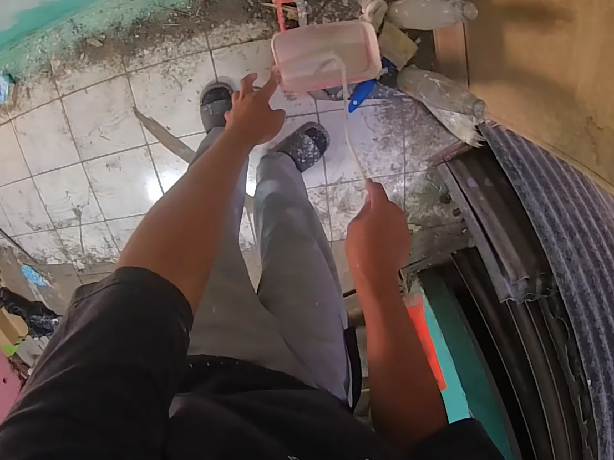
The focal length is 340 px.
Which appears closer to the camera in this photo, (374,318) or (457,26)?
(374,318)

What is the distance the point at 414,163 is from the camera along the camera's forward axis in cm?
122.9

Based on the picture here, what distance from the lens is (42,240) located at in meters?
1.247

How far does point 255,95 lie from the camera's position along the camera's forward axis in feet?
1.611

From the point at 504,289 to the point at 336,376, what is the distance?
60.7cm

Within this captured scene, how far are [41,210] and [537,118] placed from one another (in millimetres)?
1763

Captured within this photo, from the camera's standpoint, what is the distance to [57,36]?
808 millimetres

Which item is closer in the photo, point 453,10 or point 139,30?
point 453,10

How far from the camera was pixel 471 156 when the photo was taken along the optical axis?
47.89 inches

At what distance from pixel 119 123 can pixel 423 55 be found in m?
0.996

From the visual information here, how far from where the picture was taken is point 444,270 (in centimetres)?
143.6

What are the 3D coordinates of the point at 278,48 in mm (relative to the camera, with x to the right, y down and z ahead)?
(-43, -318, 538)

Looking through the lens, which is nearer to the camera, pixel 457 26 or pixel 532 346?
pixel 457 26

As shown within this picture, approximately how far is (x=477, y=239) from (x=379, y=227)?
716 mm

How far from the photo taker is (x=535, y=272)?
862 millimetres

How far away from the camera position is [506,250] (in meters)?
0.909

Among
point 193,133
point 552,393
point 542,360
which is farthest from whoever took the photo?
point 193,133

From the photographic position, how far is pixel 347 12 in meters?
0.547

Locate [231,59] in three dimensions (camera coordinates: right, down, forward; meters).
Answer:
(-0.228, -0.536, 0.958)

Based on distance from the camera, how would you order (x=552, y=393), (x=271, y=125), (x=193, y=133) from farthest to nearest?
1. (x=193, y=133)
2. (x=552, y=393)
3. (x=271, y=125)

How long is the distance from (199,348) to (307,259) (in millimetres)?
343

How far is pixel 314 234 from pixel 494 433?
0.900m

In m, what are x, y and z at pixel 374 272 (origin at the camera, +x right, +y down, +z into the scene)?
(0.081, 0.050, 0.400)
